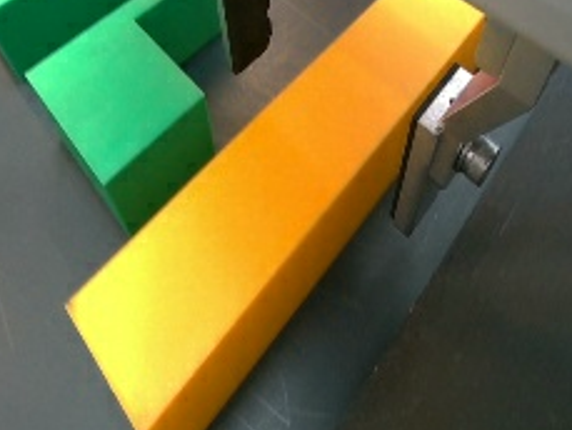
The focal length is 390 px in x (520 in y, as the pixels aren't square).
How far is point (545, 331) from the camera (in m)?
0.097
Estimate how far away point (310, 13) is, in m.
0.219
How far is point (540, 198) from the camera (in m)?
0.132
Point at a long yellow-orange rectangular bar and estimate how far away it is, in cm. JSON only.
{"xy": [181, 313], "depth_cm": 10.6}
